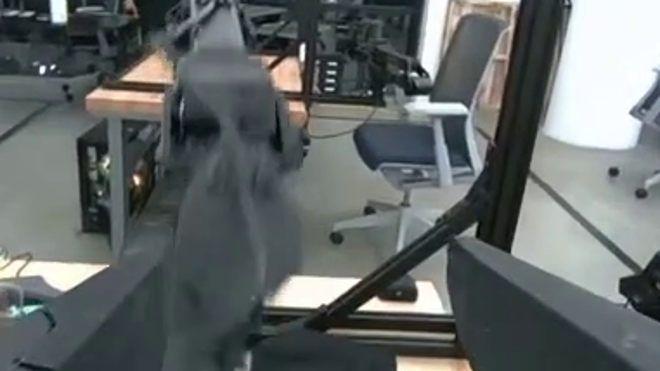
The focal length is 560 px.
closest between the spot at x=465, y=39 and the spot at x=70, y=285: The spot at x=70, y=285
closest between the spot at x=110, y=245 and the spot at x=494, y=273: The spot at x=494, y=273
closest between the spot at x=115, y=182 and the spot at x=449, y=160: The spot at x=115, y=182
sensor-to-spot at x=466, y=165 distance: 2.75 m
